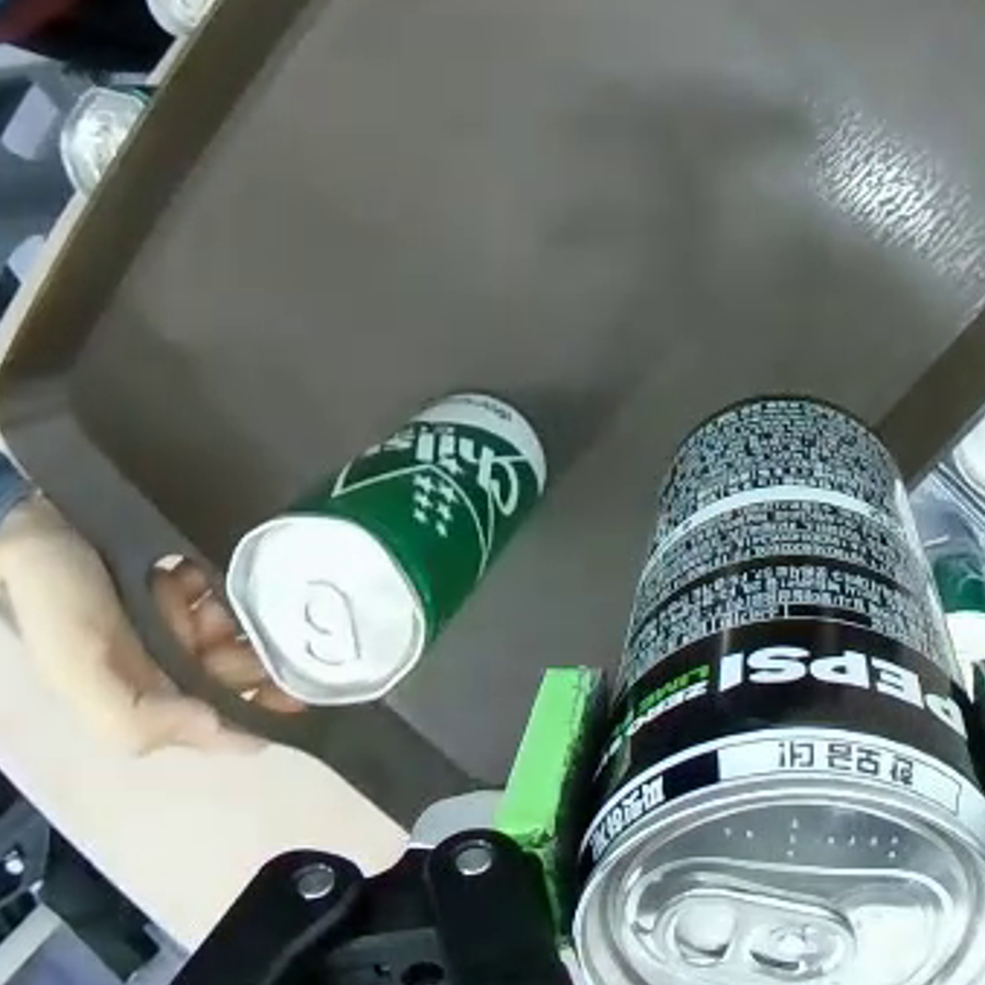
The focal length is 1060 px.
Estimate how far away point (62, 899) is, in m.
1.831
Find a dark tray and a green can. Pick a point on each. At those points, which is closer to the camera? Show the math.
Dark tray: at (594, 111), depth: about 35.3 cm
Green can: at (350, 582), depth: about 24.7 cm
Compare the depths: 24.7 < 35.3
Closer to the camera: green can
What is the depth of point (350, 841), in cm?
62.3
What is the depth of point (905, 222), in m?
0.344
